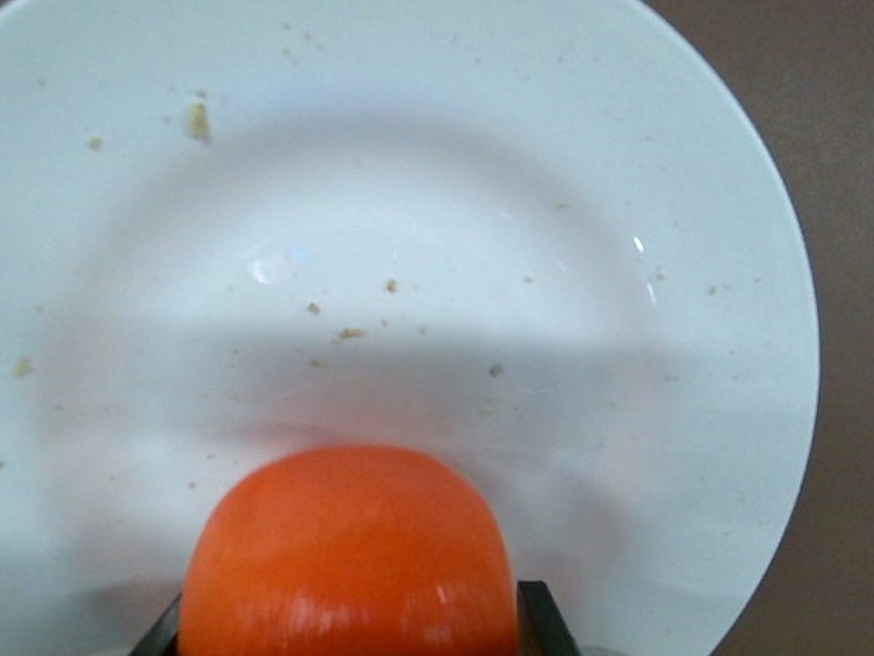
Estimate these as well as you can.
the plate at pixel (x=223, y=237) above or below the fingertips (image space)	above
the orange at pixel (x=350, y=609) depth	11.6 cm
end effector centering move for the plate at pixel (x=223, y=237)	left 3.2 cm, up 9.7 cm
